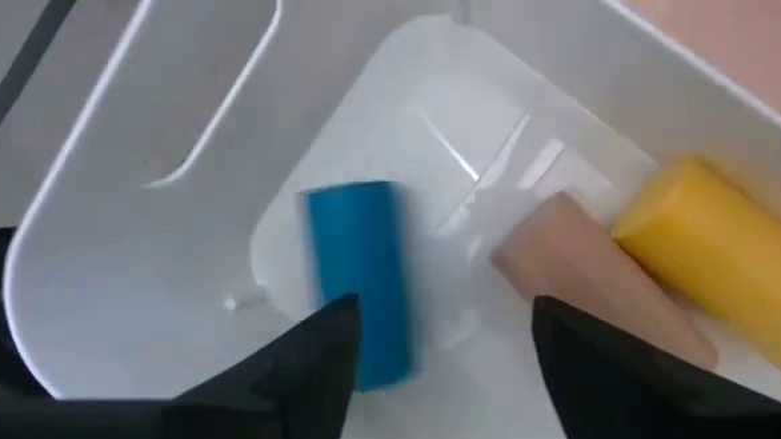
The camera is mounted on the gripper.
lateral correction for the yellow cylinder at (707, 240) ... Right
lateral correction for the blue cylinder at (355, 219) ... Left
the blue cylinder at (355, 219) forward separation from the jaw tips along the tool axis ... 23 mm
